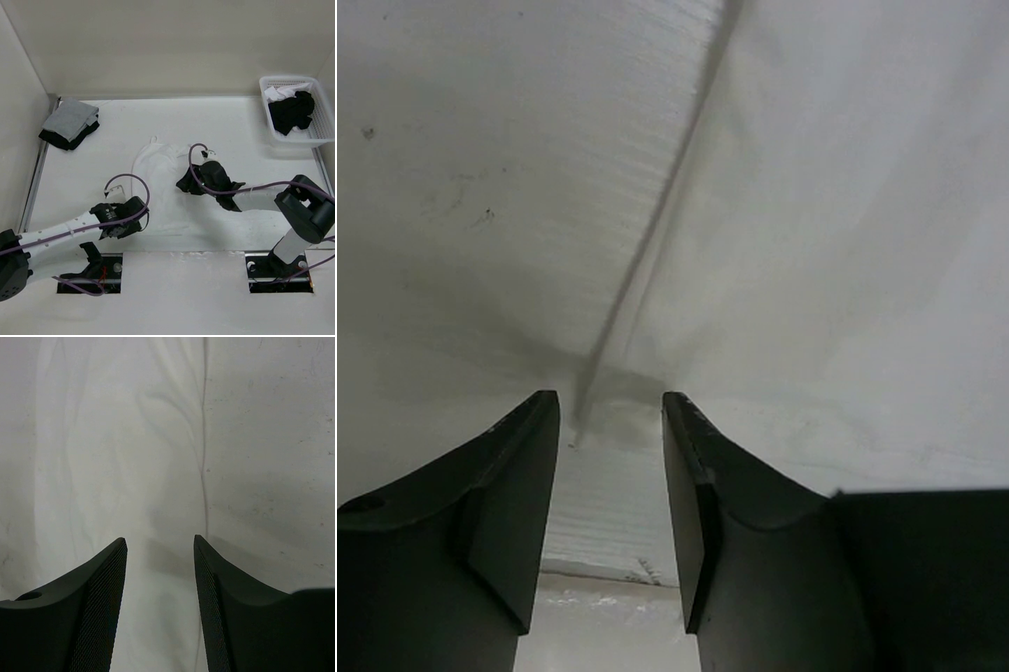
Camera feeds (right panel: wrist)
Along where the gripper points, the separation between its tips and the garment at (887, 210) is 4.5 cm.
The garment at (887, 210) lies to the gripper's right.
